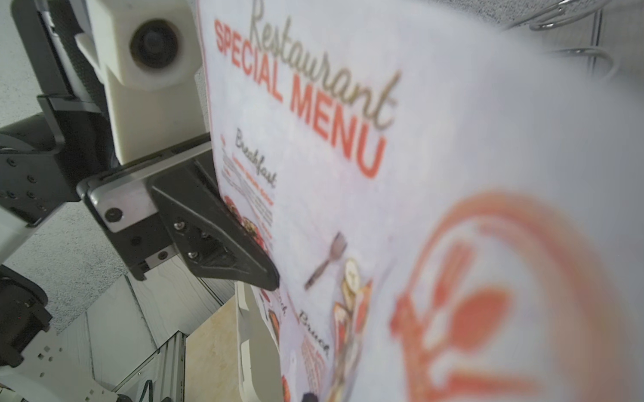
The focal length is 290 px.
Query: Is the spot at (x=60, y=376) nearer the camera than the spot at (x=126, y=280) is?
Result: yes
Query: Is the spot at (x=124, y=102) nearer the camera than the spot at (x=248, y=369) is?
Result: yes
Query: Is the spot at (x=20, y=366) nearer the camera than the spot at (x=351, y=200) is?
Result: no
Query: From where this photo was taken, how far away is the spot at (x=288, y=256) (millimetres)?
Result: approx. 104 mm
